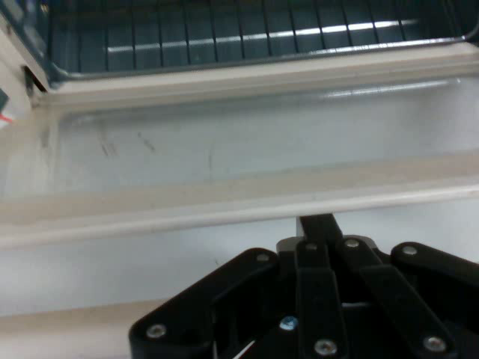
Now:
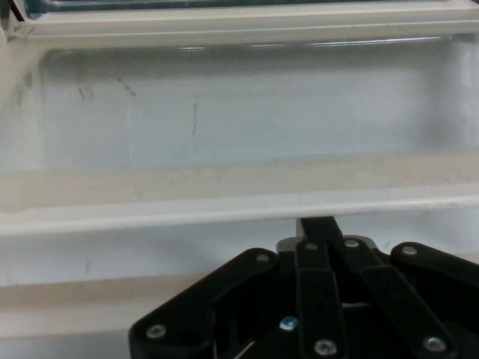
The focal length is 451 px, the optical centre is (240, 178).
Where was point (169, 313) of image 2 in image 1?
on the gripper
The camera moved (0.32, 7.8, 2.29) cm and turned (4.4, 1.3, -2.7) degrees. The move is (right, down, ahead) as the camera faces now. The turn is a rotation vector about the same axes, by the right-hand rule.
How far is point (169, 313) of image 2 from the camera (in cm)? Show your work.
Match in image 1: it moves with the camera, so can't triangulate
Depth ~ 11.4 cm
